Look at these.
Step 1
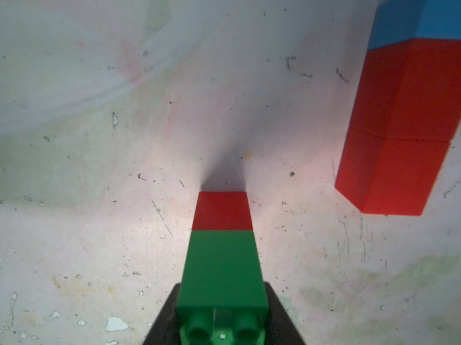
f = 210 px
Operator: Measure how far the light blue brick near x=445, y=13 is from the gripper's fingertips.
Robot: The fingertips are 5.7 inches from the light blue brick near x=445, y=13.
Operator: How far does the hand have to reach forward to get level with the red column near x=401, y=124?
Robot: Approximately 1.5 inches.
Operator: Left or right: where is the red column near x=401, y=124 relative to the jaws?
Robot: It's right for the red column near x=401, y=124.
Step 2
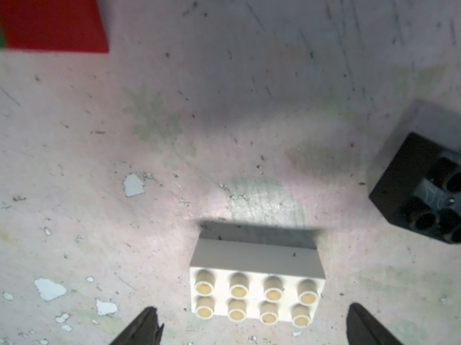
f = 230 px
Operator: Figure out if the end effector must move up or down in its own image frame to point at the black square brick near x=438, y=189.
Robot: Camera frame says up.
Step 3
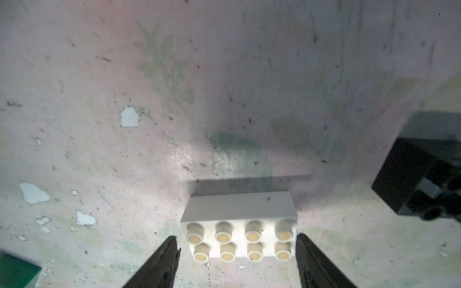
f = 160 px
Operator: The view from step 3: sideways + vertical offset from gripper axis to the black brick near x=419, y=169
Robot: Just 3.3 inches right and 1.9 inches up.
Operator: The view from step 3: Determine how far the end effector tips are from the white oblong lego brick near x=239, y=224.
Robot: 0.6 inches away.
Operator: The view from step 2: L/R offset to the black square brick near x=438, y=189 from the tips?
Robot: 2.7 inches right, approximately.
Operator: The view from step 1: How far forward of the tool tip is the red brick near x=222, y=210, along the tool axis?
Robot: Close to 1.4 inches.
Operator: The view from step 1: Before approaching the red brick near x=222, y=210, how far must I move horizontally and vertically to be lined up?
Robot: 0.1 inches right and 0.5 inches up.
